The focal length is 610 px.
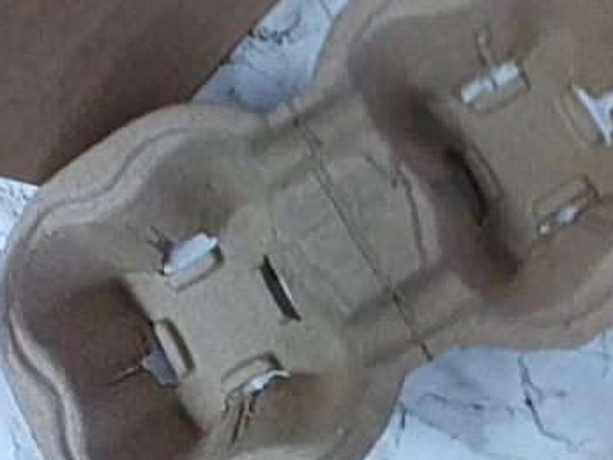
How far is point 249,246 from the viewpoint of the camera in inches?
7.44

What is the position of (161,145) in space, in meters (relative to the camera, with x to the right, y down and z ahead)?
(-0.038, -0.021, 0.154)

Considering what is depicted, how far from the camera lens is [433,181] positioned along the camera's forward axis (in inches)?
6.09

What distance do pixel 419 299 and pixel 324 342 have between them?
53 mm

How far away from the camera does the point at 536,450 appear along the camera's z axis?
0.17 metres

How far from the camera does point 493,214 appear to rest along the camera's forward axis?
17.6 cm

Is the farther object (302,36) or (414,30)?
(302,36)

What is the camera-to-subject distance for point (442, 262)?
13.7 centimetres

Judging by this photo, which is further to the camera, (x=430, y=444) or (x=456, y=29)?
(x=430, y=444)

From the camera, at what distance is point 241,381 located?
18.5cm

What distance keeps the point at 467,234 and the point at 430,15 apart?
59 mm

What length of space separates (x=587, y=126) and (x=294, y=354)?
114 millimetres

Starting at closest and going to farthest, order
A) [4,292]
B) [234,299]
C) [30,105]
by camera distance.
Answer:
[30,105] → [4,292] → [234,299]

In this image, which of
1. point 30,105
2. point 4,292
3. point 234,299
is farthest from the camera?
point 234,299

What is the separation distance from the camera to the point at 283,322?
0.608 ft

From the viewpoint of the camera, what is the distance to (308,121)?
0.479 feet

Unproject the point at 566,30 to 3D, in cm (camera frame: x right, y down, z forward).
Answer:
(7.7, -6.0, 16.5)

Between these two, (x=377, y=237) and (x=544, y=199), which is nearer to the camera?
(x=377, y=237)

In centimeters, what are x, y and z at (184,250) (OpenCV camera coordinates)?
(-3.9, 0.7, 19.3)

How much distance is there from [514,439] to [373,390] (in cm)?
6.2

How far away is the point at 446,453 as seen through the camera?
0.17m

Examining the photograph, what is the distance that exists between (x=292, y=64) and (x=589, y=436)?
0.15 meters

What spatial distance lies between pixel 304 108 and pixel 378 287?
0.05m
